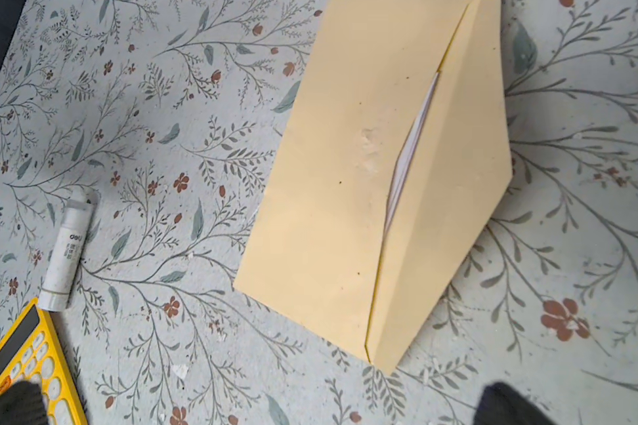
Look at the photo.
Prompt: From the camera's point of view, which way should the gripper move to reach the envelope, right or left?
(A) right (B) left
Response: A

Prompt: If the gripper moved sideways into the envelope, which side of the gripper, right or left, would trail behind the contact, as the camera sees it?
(A) right (B) left
Response: B

